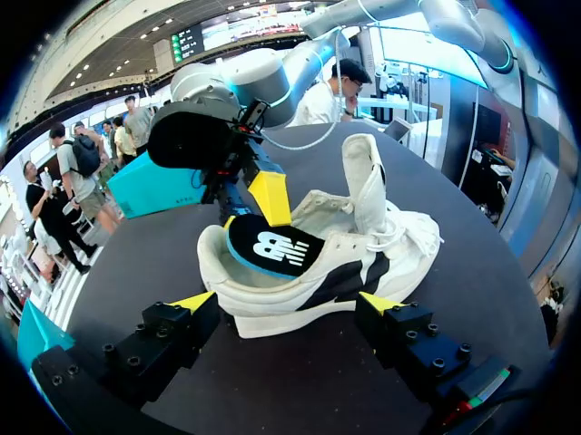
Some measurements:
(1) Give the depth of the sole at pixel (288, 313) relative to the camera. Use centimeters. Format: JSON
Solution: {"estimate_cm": 15.9}
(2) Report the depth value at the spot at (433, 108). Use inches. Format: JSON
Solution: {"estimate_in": 61.7}
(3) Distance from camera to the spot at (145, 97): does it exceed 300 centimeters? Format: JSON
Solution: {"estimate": true}
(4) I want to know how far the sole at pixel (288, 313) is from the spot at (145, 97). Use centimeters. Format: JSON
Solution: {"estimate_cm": 924.0}
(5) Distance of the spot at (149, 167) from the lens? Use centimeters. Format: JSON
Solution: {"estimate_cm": 34.9}
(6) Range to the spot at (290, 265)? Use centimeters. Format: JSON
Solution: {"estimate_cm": 13.7}
